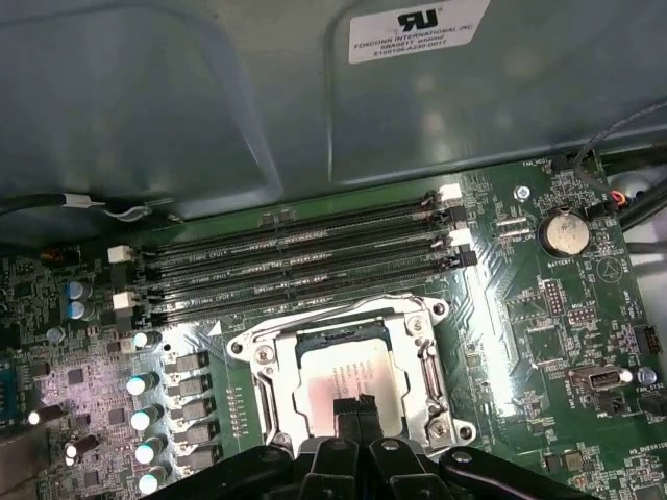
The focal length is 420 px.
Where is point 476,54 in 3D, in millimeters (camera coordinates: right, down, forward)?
(37, -51, 105)

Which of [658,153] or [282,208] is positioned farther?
[658,153]

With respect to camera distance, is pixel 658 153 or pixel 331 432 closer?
pixel 331 432

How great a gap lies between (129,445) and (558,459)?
7.53 inches

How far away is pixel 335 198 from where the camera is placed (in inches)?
7.77

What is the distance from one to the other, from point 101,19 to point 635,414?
0.790ft

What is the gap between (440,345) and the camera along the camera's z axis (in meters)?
0.189

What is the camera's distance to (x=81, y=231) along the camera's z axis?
185 millimetres

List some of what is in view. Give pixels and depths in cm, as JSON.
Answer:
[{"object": "cpu", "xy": [344, 377], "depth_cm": 18.0}]

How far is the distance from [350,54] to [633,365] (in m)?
0.191

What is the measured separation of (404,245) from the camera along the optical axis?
19.3 centimetres

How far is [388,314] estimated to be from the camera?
187mm

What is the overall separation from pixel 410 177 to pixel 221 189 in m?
0.087

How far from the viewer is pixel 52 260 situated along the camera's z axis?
0.600 feet

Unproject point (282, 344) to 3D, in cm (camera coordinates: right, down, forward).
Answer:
(-2.1, 4.0, 18.3)

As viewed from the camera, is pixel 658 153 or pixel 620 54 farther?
pixel 658 153

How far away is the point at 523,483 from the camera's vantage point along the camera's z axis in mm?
93

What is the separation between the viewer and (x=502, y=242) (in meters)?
0.196
